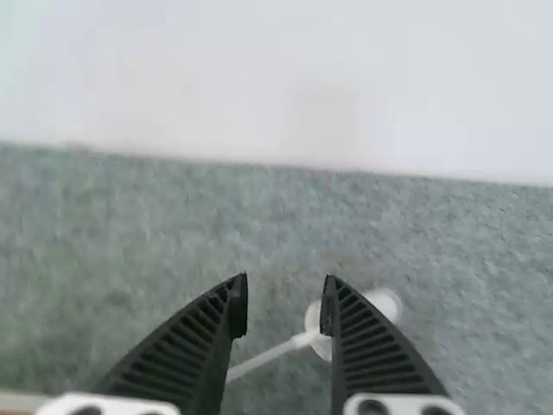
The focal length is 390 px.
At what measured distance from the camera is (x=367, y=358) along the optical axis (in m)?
0.091

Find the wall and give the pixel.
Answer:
(276, 69)

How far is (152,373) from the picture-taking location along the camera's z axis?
8.5 cm
